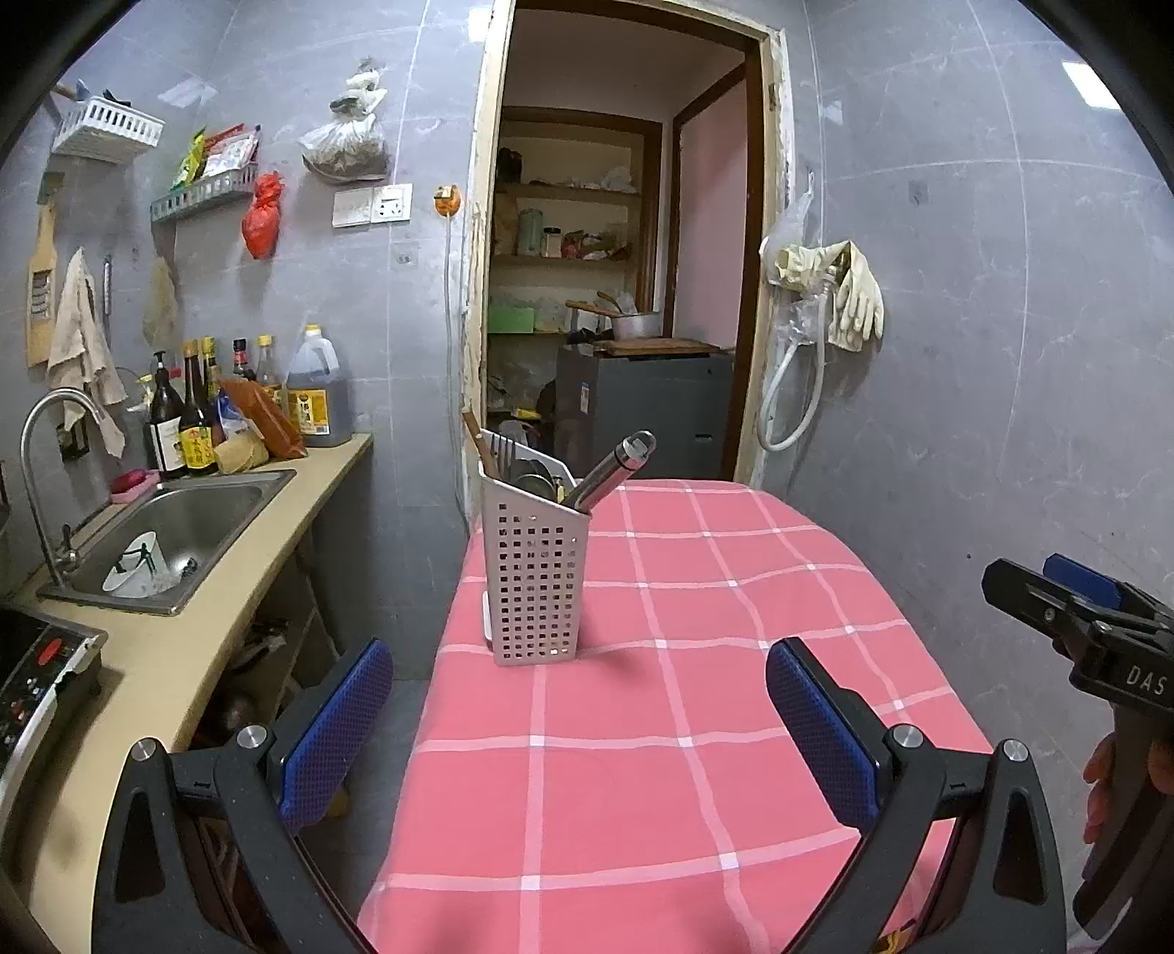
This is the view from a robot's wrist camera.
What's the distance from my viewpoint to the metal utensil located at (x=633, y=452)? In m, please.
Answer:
0.265 m
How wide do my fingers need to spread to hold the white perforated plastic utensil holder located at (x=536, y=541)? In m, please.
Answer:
0.070 m
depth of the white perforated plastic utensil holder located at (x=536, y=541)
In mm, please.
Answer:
310 mm
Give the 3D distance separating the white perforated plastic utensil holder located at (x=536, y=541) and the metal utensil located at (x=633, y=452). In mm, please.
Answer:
95 mm
